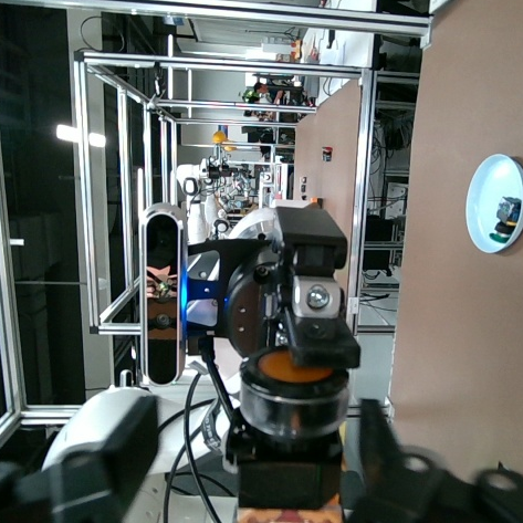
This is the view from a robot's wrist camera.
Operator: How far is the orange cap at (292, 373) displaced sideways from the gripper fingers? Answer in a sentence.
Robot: With respect to the gripper tips, the lateral displacement of the orange cap at (292, 373) is 0.012 meters to the right.
